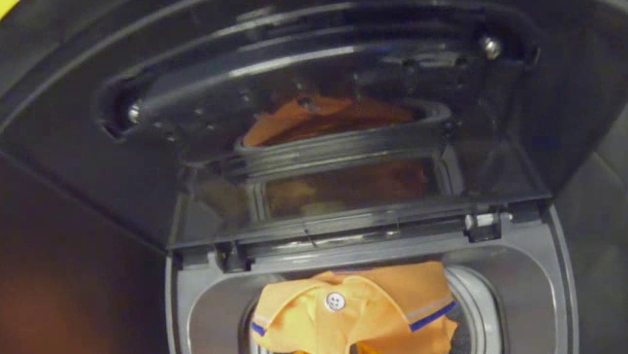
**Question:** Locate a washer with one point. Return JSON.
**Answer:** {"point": [533, 329]}

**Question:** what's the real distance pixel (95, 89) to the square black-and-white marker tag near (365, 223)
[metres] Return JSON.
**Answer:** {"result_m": null}

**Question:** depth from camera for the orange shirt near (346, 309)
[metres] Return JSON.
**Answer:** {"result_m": 0.134}

